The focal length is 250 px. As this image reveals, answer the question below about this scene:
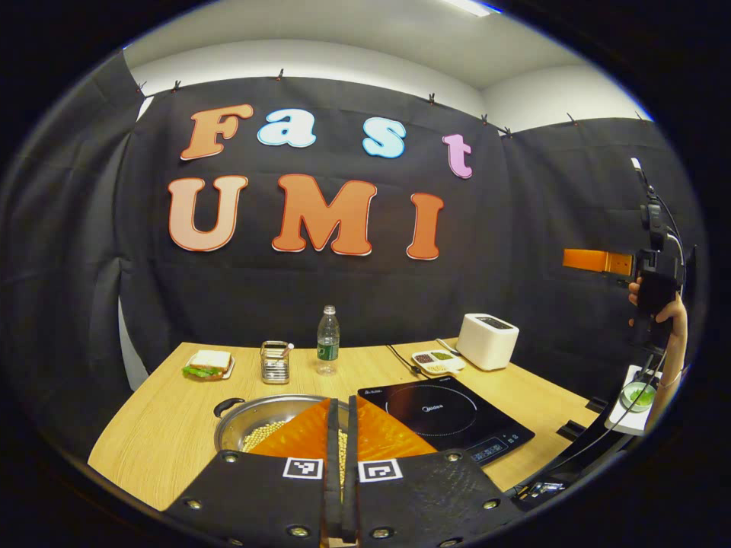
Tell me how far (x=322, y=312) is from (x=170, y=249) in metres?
0.64

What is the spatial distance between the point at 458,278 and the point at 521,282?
0.980ft

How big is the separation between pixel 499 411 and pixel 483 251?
826mm

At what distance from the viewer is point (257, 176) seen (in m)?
0.72

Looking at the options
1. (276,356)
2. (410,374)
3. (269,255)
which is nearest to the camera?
(276,356)

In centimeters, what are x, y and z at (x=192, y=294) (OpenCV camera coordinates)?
(-63.2, 8.6, 72.8)

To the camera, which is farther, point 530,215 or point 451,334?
point 451,334

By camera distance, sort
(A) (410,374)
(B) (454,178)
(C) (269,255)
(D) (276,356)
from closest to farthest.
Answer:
(D) (276,356), (A) (410,374), (C) (269,255), (B) (454,178)

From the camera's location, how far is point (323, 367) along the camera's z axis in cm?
62.5

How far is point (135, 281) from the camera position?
0.61 m

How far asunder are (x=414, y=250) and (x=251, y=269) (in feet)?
2.04

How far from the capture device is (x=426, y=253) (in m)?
0.97

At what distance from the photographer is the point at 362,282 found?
917 millimetres

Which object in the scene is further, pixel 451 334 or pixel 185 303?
pixel 451 334

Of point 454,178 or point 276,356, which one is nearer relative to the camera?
point 276,356

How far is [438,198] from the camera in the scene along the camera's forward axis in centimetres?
94.4

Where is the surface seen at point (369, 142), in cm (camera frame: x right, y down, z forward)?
(2.9, -57.8, 82.1)

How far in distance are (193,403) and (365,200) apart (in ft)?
2.92

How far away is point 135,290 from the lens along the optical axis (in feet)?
1.99

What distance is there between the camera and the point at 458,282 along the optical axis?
3.438 ft

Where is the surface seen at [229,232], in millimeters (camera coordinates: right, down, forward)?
(-464, -166, 734)

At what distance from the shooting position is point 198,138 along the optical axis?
0.61 metres

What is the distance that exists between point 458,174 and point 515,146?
0.36m
